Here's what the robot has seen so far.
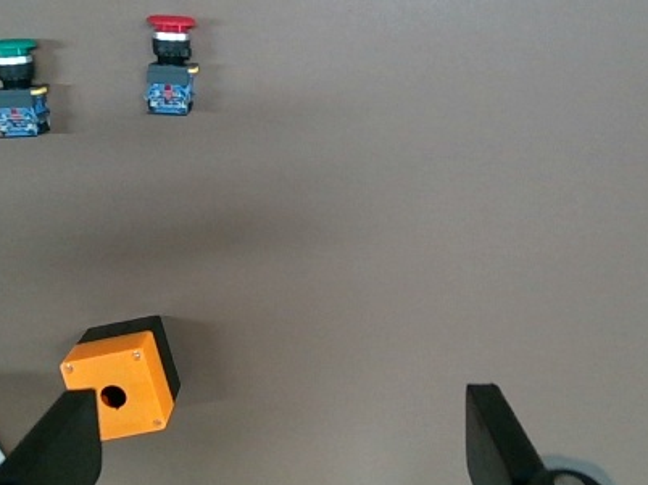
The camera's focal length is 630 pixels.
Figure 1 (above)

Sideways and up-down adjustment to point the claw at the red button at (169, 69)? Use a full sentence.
To point right at the red button at (169, 69), I need to shift 0.108 m to the left and 0.100 m up.

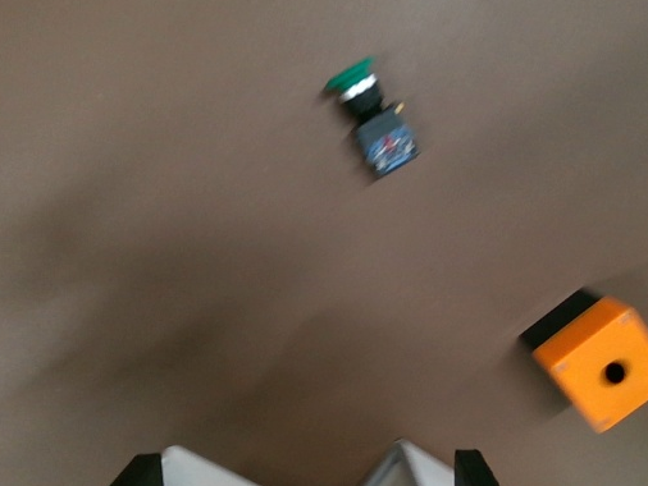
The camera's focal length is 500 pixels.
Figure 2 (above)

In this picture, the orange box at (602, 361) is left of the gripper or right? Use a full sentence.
In the photo, the orange box at (602, 361) is found to the right of the gripper.

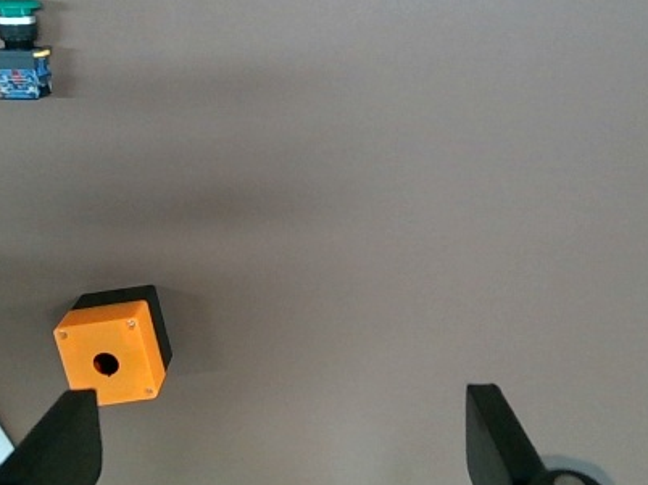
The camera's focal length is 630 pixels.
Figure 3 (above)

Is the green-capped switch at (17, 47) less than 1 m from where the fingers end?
yes

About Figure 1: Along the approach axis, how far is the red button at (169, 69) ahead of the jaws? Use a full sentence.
The approach-axis offset between the TCP and the red button at (169, 69) is 0.345 m.

